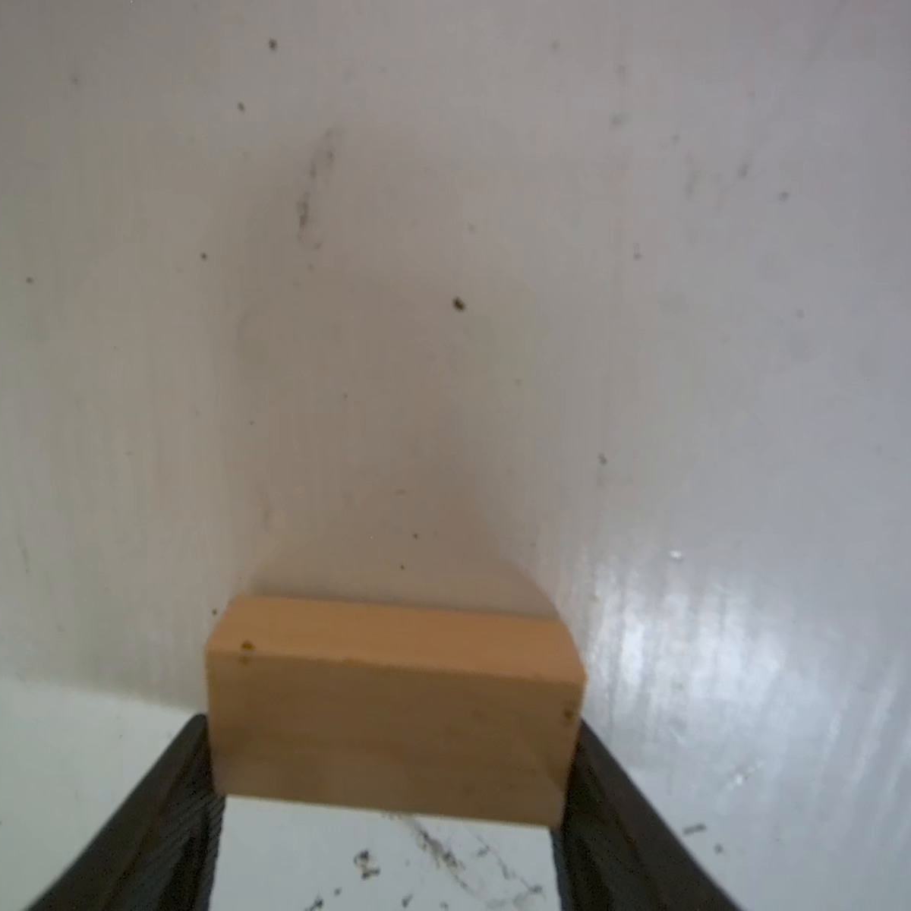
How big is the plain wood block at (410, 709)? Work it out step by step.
Actual size ~ 5.8 cm
Opposite edges: (209, 691), (578, 725)
Size in pixels = sqrt((578 - 209)**2 + (725 - 691)**2) = 371 px
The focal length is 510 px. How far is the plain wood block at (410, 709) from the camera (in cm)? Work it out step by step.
Distance = focal length * actual size / size in pixels = 510 * 5.8 / 371 = 8.0 cm
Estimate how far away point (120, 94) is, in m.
0.07
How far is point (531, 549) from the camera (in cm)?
8.5
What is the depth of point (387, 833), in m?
0.11
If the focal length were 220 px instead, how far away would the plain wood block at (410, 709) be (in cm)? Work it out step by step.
Distance = focal length * actual size / size in pixels = 220 * 5.8 / 371 = 3.4 cm
